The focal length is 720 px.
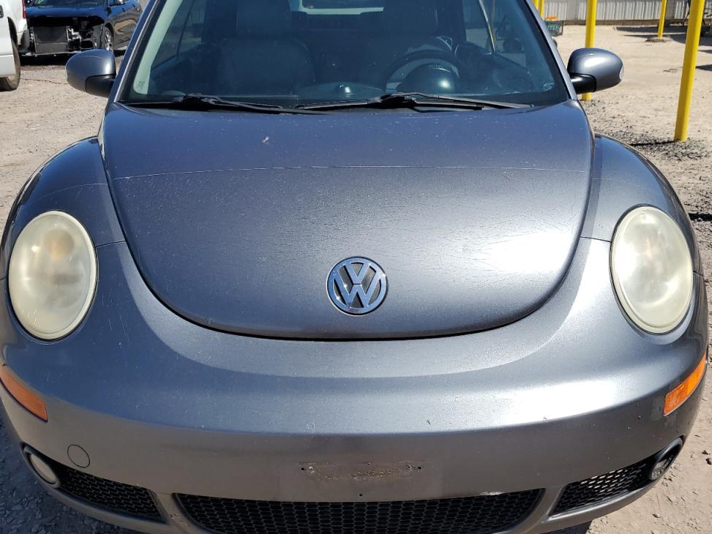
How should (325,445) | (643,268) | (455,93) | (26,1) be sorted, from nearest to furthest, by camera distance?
(325,445) < (643,268) < (455,93) < (26,1)

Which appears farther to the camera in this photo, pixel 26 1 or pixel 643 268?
pixel 26 1

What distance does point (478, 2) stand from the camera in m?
2.84

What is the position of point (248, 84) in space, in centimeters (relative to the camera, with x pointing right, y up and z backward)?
(-36, 61, -240)

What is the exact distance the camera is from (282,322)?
1.51m

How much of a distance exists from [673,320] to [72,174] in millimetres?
1537

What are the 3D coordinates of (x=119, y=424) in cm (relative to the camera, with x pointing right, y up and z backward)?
(-47, -31, -144)

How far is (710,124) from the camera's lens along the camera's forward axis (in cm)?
733

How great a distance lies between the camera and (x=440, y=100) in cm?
229

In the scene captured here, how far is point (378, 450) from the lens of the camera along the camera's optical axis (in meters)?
1.39

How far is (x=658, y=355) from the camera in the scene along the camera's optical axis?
1554mm

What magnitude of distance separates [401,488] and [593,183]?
0.91m

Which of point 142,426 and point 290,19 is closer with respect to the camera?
point 142,426

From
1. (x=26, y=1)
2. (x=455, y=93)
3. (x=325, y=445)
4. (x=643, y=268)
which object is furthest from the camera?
(x=26, y=1)

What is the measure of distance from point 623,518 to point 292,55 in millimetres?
1770

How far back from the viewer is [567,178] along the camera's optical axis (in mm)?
1830

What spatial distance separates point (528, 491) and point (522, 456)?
155mm

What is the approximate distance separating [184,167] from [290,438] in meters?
0.81

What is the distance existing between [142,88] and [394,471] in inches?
63.4

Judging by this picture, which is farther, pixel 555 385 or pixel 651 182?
pixel 651 182

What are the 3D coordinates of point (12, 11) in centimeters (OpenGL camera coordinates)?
(-417, 311, -862)

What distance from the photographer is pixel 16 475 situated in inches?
85.4

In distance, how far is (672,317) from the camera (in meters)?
1.63
